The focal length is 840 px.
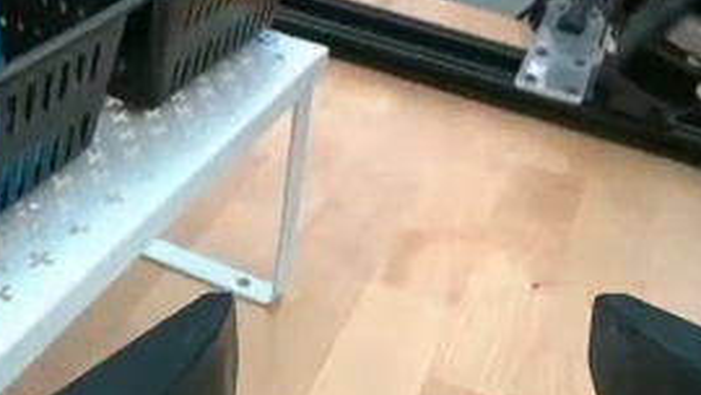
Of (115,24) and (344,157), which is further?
(344,157)

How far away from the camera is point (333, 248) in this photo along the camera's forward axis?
1.503 feet

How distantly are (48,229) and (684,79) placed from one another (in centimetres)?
19.7

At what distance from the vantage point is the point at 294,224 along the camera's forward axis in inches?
15.78

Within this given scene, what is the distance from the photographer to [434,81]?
62.8cm

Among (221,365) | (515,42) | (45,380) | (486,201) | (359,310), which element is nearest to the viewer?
(221,365)

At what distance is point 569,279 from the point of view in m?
0.466

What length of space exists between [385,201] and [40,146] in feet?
0.973

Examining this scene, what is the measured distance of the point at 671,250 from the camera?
1.645 feet

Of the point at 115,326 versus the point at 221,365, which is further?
the point at 115,326

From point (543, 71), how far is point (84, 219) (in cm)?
46.5

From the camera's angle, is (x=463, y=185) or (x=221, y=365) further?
(x=463, y=185)

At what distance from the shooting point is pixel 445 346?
0.410 metres

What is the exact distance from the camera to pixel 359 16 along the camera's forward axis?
2.221 ft

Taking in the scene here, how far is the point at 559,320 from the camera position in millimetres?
437

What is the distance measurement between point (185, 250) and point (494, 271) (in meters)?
0.167

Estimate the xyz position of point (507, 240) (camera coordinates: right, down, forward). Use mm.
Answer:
(90, 24, 487)

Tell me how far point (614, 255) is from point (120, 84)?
321mm

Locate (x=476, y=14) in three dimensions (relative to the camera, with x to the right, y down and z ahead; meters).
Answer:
(0.113, -0.166, 0.759)

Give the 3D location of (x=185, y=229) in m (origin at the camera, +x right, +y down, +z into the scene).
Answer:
(-0.089, 0.017, 0.453)

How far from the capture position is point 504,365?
0.406m

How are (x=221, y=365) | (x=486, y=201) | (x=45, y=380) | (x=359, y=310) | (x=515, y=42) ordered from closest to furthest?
1. (x=221, y=365)
2. (x=45, y=380)
3. (x=359, y=310)
4. (x=486, y=201)
5. (x=515, y=42)

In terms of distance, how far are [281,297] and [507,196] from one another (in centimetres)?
17.4
